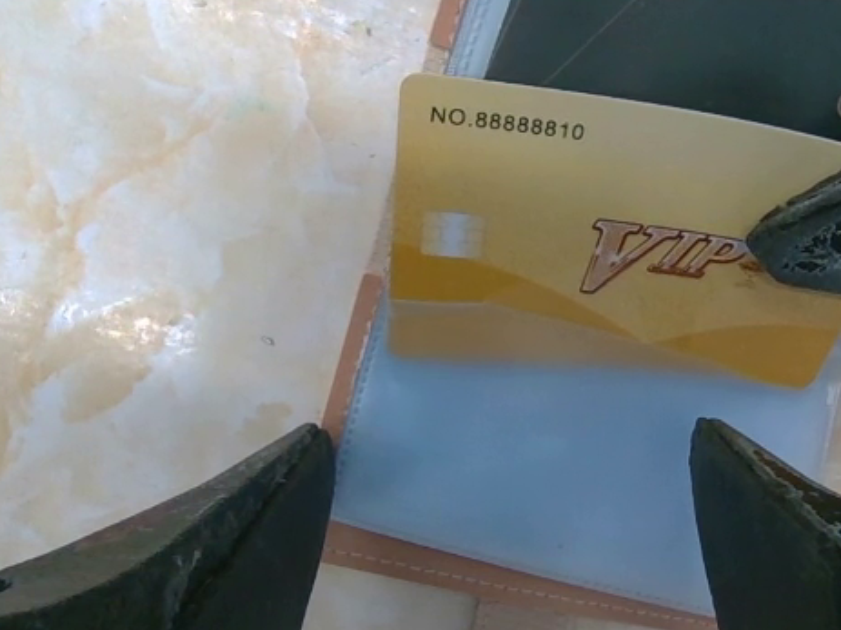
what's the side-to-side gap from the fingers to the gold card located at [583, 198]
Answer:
0.5 inches to the right
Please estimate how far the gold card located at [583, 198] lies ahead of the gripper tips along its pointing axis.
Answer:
approx. 0.8 inches
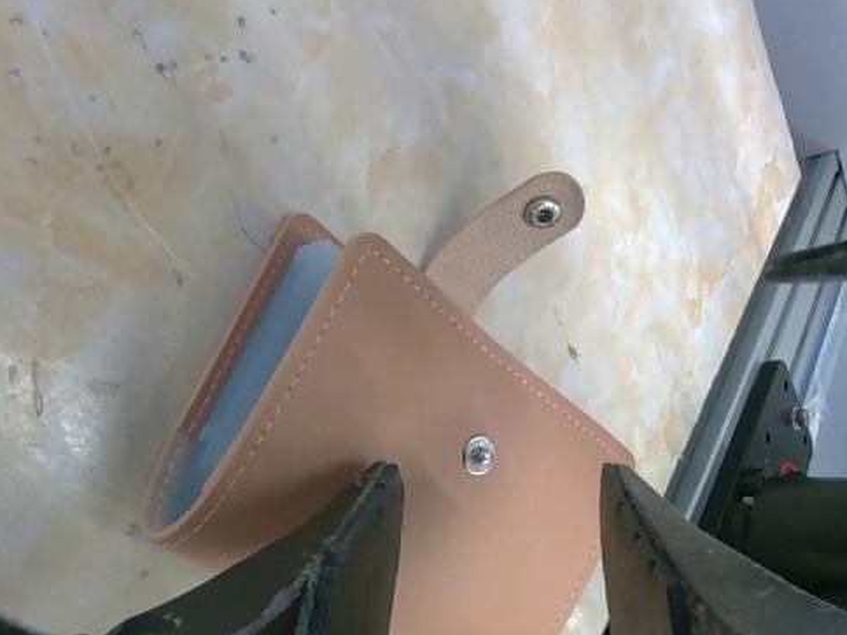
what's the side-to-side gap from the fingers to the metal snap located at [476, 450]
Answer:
0.2 inches to the left
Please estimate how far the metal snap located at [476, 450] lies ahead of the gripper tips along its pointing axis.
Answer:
approx. 0.6 inches
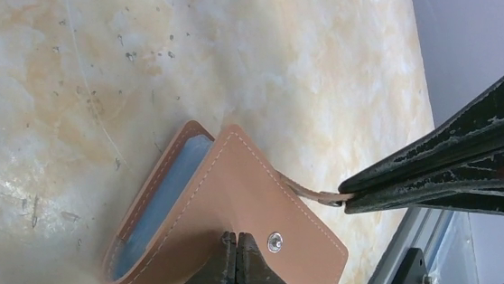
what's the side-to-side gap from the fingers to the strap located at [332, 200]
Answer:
1.5 inches to the right
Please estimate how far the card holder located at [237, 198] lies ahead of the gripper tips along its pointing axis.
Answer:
approx. 0.5 inches
